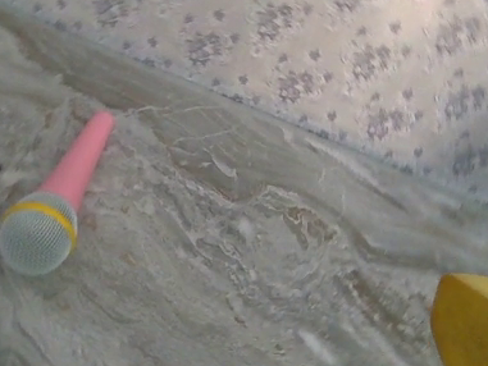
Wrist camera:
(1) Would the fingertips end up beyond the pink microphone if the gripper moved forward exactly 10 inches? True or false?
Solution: True
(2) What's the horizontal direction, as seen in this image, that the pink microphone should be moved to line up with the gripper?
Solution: right
